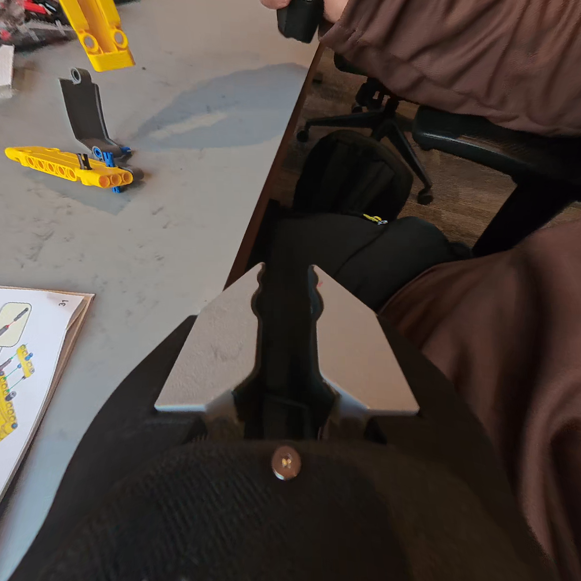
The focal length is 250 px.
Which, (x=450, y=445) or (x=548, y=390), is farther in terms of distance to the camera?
(x=548, y=390)

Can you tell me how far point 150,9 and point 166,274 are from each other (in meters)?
0.334

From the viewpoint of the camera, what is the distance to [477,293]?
14.8 cm

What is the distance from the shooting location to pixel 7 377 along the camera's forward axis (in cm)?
11.1

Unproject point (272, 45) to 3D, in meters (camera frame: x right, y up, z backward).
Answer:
(-0.020, 0.266, -0.266)

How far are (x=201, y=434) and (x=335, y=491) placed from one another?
3.5 centimetres

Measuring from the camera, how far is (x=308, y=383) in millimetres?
223

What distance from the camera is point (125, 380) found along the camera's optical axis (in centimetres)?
7.0

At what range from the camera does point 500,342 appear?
126 millimetres

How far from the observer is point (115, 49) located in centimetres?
12.6

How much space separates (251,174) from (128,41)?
0.683ft

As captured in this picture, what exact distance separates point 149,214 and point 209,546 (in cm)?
17.1

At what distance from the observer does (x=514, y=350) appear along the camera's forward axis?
121 mm

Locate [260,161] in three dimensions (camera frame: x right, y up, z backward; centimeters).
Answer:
(-2.4, 10.1, -19.2)

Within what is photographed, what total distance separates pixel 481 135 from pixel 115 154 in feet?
1.018

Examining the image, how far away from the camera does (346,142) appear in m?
0.606

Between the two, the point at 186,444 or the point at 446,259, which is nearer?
the point at 186,444

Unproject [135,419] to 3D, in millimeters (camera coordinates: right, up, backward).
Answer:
(-38, -32, -61)

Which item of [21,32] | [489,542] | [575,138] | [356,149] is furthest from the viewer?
[356,149]

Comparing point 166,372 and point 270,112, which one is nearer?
point 166,372

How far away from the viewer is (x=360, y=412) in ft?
0.208

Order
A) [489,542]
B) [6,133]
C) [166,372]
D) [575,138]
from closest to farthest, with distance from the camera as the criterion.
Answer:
1. [489,542]
2. [166,372]
3. [6,133]
4. [575,138]

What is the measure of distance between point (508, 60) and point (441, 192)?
3.970 feet
